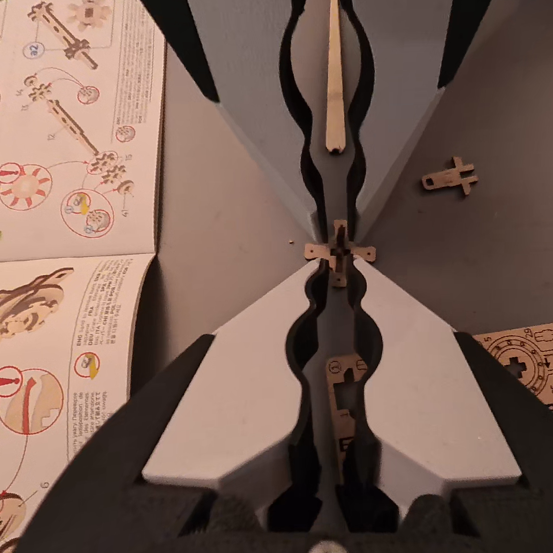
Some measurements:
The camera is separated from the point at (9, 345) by 0.154 meters.
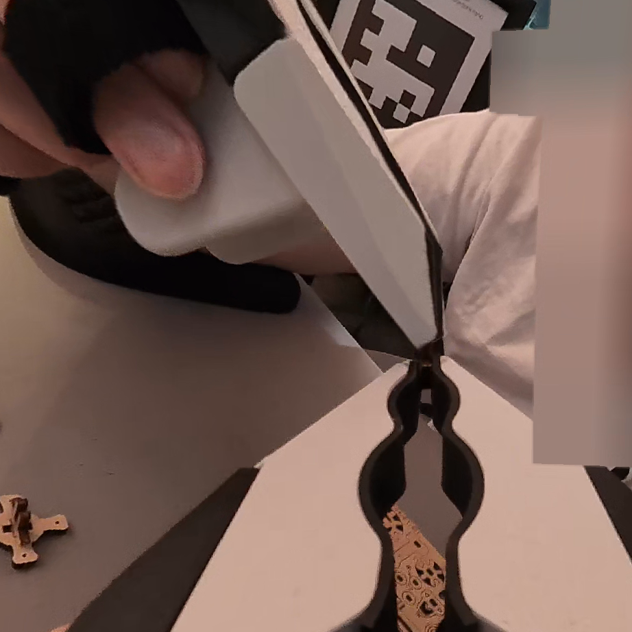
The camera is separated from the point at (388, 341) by 1.137 meters.
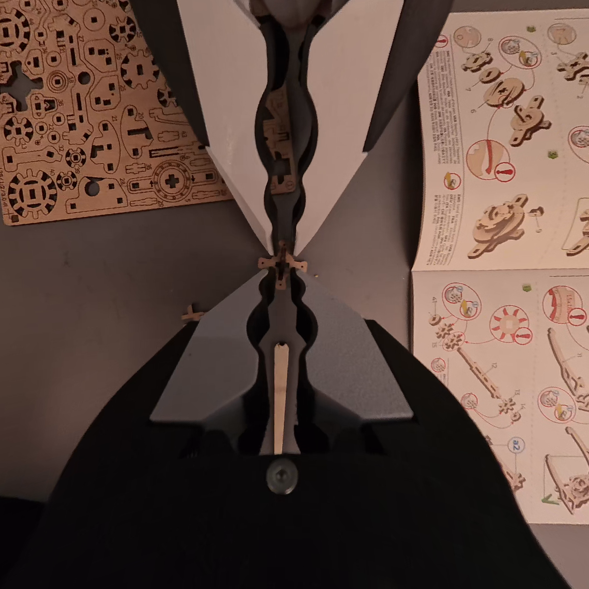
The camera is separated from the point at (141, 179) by 0.156 meters.
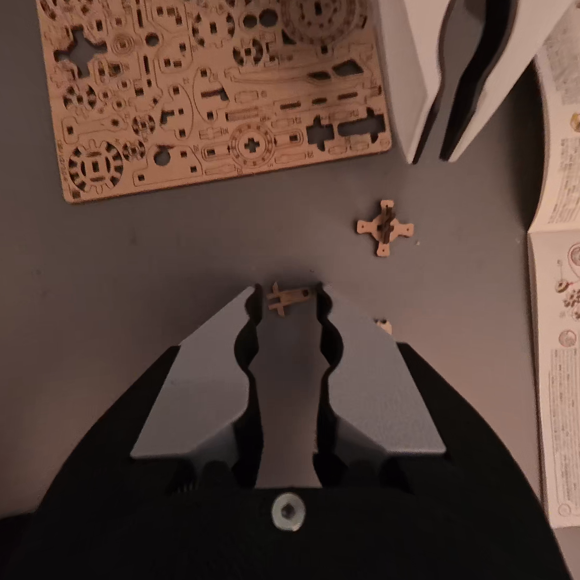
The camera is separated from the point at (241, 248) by 0.160 meters.
